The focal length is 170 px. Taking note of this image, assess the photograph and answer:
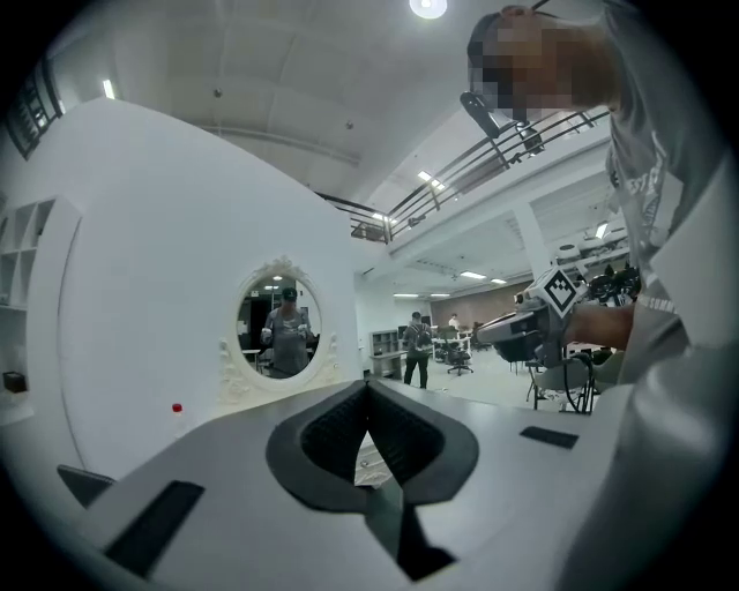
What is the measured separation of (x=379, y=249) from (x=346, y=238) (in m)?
2.582

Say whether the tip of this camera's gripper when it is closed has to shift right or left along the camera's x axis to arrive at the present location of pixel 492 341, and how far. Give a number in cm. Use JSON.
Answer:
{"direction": "right", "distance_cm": 20.5}

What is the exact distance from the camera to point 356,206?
11.209 feet

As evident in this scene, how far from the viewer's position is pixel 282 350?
2.851 ft

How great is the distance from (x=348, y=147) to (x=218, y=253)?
14.810 feet

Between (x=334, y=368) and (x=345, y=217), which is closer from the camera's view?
(x=334, y=368)

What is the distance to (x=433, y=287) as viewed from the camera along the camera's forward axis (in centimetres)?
514.7

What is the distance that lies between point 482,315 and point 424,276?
2347mm

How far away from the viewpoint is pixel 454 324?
16.310 ft

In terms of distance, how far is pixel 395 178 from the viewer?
407.7 centimetres

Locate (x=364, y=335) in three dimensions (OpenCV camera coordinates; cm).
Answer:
(-10.1, 103.1, 439.0)

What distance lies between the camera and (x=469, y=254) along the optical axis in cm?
357.9

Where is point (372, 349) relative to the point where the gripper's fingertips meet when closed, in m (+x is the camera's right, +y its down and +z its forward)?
(0.101, 1.365, 4.338)

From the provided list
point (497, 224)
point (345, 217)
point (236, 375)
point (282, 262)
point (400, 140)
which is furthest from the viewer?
point (400, 140)

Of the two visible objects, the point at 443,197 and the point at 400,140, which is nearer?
the point at 443,197

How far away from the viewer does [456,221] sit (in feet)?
7.970

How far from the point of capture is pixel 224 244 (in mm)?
749

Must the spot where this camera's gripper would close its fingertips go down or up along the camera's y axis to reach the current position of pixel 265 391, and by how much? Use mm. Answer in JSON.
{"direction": "down", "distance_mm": 432}

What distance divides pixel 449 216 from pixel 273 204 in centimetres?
248.4

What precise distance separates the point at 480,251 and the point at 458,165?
181.1 centimetres

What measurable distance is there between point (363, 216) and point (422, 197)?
4.171ft

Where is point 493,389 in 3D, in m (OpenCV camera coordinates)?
(2.305, 1.741, 2.568)

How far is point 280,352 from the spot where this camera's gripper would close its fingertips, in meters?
0.929

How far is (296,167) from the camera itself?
4.016 meters

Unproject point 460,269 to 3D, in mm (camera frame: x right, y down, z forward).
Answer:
(2547, -714, 4479)

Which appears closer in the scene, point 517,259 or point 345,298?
point 345,298

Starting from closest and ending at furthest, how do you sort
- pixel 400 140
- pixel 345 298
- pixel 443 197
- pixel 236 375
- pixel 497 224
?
pixel 236 375, pixel 345 298, pixel 497 224, pixel 443 197, pixel 400 140
